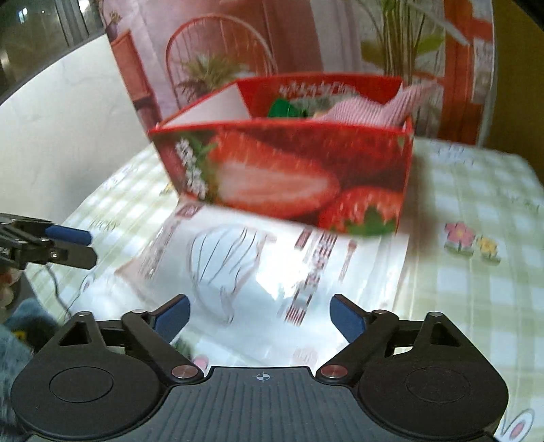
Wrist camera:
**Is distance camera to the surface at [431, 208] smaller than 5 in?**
No.

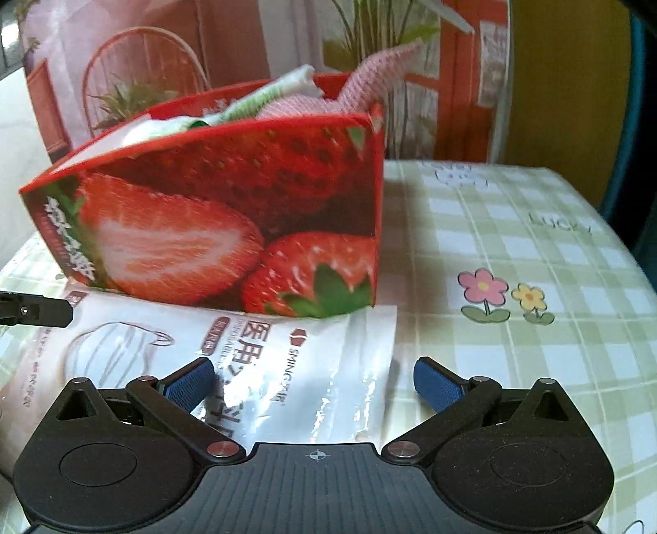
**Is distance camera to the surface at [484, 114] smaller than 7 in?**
No.

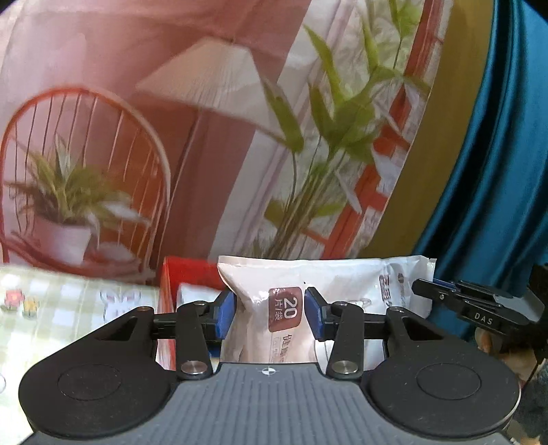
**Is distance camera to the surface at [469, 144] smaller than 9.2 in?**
No.

